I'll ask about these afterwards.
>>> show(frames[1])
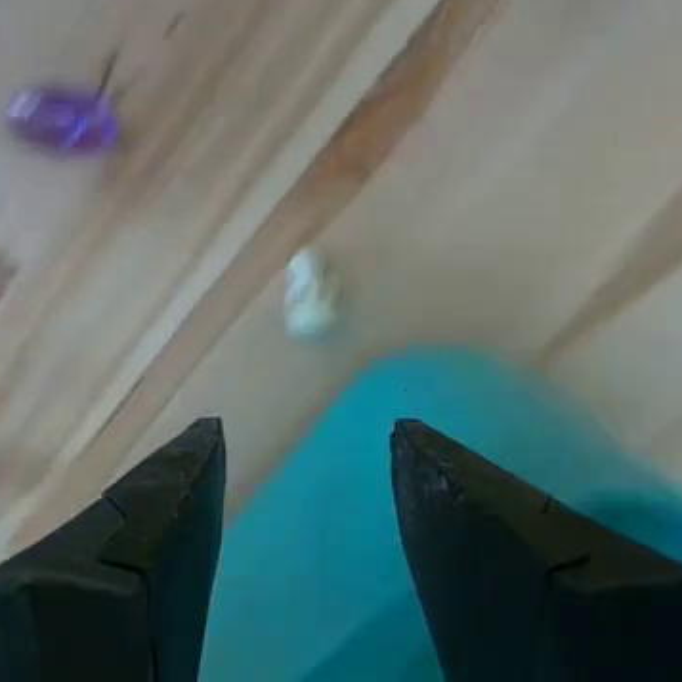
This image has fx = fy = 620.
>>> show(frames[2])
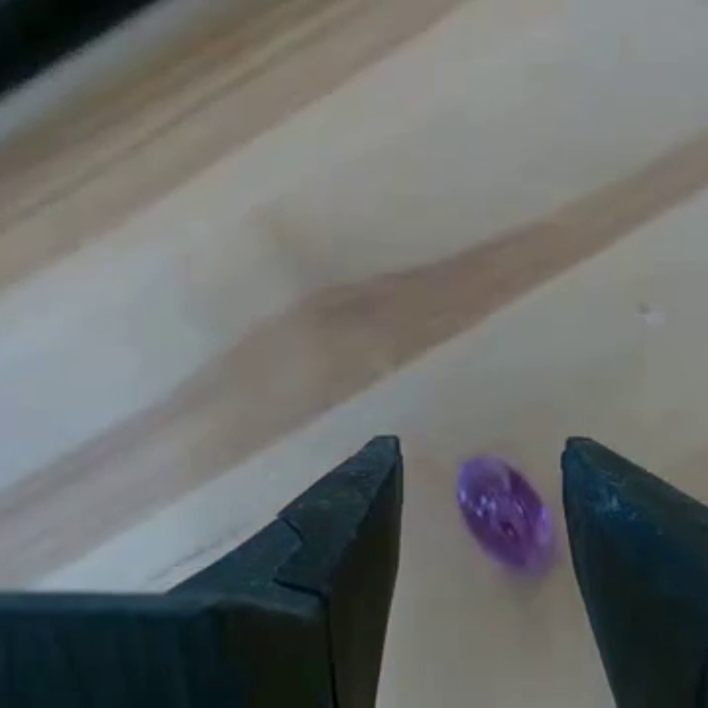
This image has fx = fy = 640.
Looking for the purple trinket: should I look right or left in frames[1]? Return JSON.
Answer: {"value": "left"}
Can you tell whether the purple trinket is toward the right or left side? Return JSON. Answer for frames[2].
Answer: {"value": "right"}
